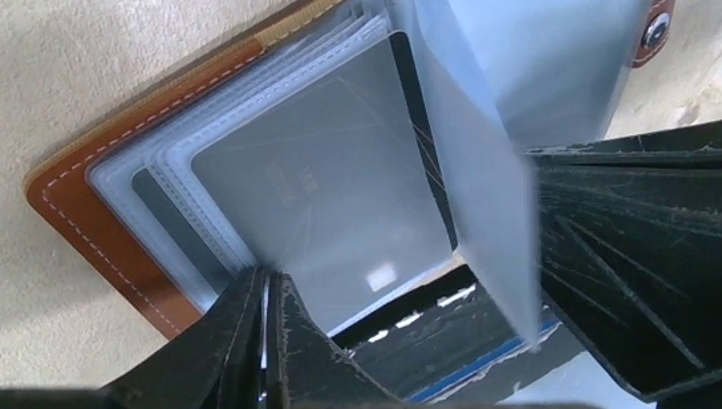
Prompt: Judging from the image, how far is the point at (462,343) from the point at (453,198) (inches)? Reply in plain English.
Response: The distance separating the point at (462,343) and the point at (453,198) is roughly 4.5 inches.

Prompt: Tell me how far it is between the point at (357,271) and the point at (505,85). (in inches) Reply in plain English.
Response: The point at (357,271) and the point at (505,85) are 2.6 inches apart.

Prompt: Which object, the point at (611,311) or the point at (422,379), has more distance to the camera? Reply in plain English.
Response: Comparing the point at (422,379) and the point at (611,311), the more distant object is the point at (422,379).

